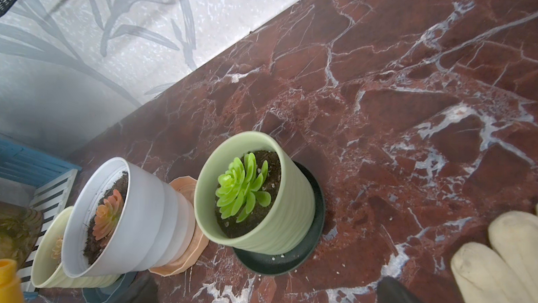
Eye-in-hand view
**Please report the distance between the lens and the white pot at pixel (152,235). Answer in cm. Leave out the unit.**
26.3

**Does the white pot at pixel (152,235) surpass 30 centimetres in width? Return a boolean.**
False

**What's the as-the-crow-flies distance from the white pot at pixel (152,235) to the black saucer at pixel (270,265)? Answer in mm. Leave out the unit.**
138

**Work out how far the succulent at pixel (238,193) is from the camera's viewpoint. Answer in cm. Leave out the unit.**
21.7

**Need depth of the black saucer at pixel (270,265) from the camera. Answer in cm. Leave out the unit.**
25.6

